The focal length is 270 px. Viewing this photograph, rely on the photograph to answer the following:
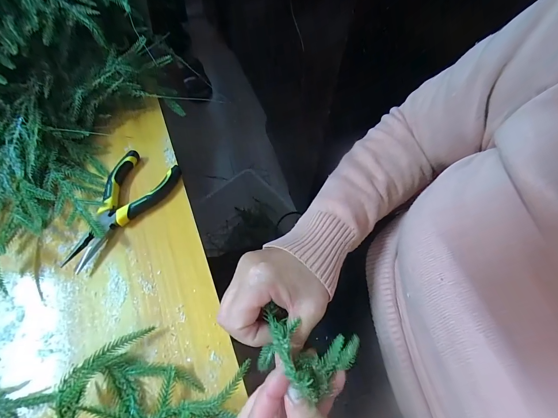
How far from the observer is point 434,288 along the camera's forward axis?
7.61 inches

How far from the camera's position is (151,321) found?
26.7cm

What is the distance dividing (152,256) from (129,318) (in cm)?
6.5

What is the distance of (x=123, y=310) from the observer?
0.270 meters

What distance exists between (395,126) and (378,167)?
58 mm

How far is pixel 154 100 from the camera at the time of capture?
40.1cm

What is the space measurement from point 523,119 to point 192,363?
1.038 feet

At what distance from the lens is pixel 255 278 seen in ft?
0.643

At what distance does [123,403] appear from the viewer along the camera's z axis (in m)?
0.228

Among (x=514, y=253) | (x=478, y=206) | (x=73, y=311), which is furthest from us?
(x=73, y=311)

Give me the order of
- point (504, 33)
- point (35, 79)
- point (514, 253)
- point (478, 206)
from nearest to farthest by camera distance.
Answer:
point (514, 253)
point (478, 206)
point (504, 33)
point (35, 79)

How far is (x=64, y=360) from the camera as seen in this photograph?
24.5cm

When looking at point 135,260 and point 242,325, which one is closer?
point 242,325

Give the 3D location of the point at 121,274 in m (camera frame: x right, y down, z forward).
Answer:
(-0.169, 0.070, 0.288)

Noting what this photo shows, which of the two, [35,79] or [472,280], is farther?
[35,79]

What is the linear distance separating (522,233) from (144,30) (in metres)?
0.505

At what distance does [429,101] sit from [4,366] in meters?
0.469

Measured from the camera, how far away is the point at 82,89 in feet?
1.157

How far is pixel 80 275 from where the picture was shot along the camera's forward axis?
285mm

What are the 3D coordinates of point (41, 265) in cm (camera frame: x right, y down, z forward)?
(-25.8, 6.2, 29.2)

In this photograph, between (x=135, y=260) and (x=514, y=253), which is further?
(x=135, y=260)

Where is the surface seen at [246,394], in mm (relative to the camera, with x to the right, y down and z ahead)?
(-29, 167, 242)

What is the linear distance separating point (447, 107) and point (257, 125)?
0.850 meters
